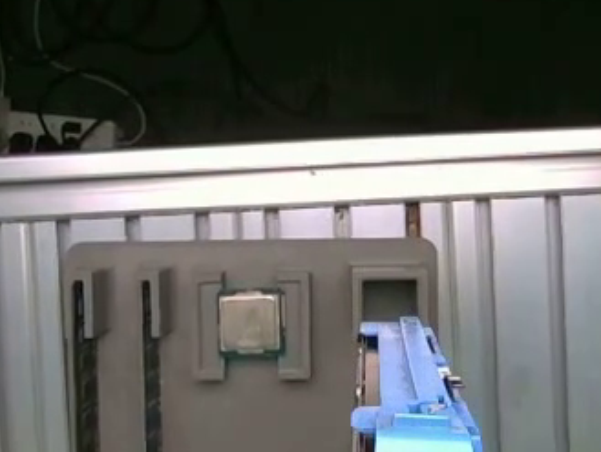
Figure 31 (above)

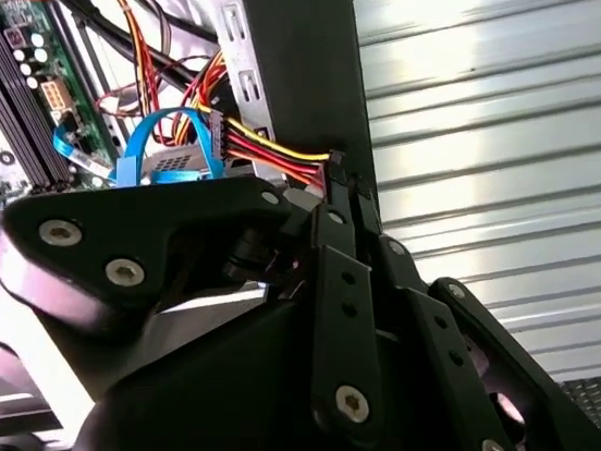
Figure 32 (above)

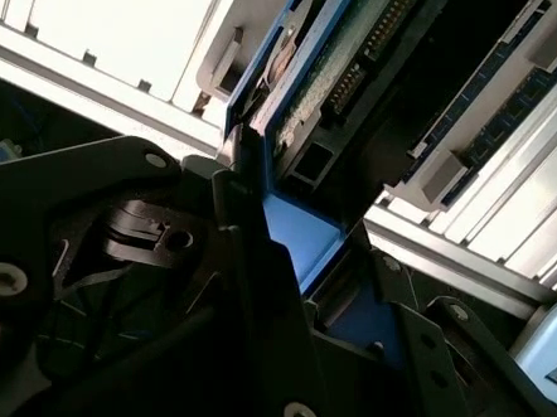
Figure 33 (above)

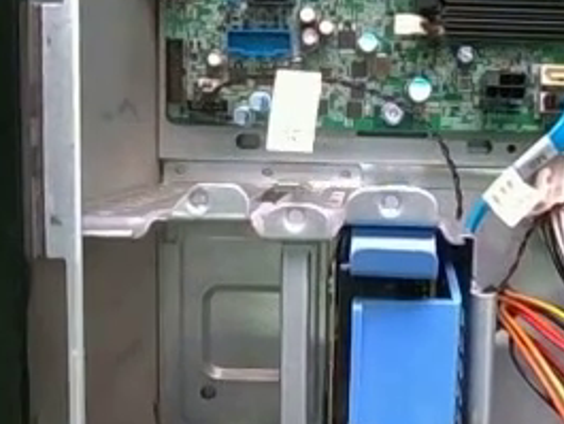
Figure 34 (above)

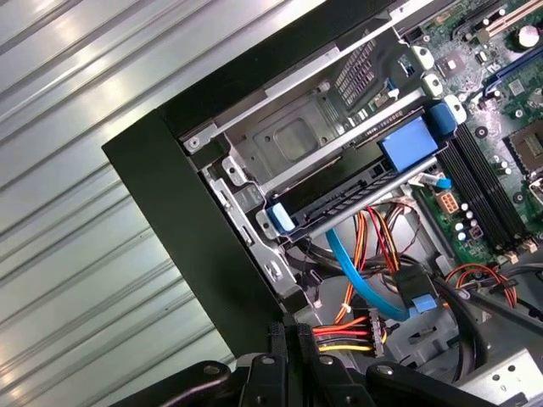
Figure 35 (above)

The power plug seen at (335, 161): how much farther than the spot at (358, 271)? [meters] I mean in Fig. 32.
Roughly 0.057m.
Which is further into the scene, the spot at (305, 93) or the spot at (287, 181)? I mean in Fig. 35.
The spot at (305, 93).
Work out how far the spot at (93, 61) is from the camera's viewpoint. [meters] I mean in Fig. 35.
Roughly 0.345m.
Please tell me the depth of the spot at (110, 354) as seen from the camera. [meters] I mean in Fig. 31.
Roughly 0.412m.
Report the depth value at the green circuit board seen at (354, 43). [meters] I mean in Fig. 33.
Roughly 0.121m.
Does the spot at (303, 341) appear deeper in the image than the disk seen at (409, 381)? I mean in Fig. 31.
Yes.
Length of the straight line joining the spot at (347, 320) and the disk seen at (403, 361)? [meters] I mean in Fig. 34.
Roughly 0.013m.
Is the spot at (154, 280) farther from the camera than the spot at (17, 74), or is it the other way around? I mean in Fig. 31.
The spot at (17, 74).
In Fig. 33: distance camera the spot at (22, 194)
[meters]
Roughly 0.080m.
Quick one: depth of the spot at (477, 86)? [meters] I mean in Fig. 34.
Roughly 0.291m.
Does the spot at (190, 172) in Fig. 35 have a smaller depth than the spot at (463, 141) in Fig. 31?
Yes.
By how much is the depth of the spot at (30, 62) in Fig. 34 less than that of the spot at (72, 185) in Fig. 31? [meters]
0.273m.
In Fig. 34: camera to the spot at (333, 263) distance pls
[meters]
Roughly 0.169m.
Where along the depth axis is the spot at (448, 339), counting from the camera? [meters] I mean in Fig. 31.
Roughly 0.405m.
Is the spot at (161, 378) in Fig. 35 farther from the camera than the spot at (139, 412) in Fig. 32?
Yes.
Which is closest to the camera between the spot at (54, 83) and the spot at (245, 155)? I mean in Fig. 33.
The spot at (245, 155).
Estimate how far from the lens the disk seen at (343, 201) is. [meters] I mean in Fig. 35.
Roughly 0.201m.
